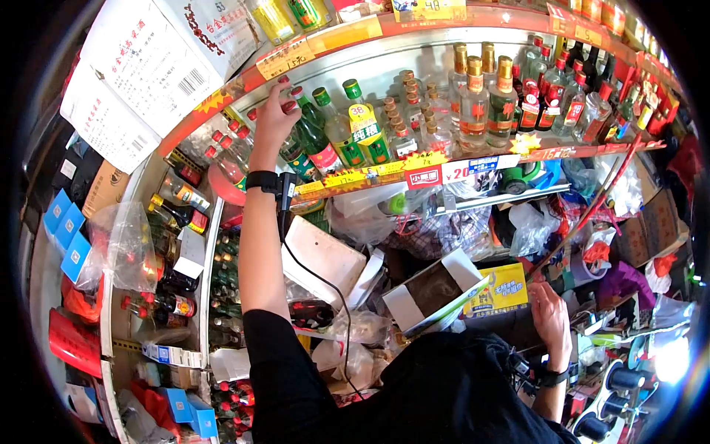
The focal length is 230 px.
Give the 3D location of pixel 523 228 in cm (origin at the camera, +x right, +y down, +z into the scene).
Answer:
(69.7, 0.1, 82.5)

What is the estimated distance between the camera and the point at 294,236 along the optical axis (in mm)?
842

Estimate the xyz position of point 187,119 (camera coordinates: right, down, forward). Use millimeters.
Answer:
(-373, -230, 326)

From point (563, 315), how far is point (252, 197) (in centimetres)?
61.8

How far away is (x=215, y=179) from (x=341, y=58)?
0.700 meters

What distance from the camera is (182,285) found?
0.625 meters

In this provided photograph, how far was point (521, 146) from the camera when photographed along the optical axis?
18.53 inches

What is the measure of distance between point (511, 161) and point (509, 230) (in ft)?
1.894

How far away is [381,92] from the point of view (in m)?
0.675

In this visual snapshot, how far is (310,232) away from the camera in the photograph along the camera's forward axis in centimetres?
82.2

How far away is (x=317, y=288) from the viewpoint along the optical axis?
863mm

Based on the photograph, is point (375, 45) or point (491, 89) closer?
point (491, 89)

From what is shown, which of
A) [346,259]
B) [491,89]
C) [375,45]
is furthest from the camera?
[346,259]

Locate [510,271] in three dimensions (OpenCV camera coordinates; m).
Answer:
(0.888, 0.260, 1.177)

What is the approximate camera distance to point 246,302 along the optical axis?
0.298m

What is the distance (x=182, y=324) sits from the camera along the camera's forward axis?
23.22 inches

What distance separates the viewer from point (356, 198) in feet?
2.416

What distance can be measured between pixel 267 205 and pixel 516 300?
1394 mm

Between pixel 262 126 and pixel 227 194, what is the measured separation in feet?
2.084

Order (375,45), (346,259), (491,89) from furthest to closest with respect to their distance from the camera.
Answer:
(346,259), (375,45), (491,89)

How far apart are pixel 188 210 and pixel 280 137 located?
0.636 meters
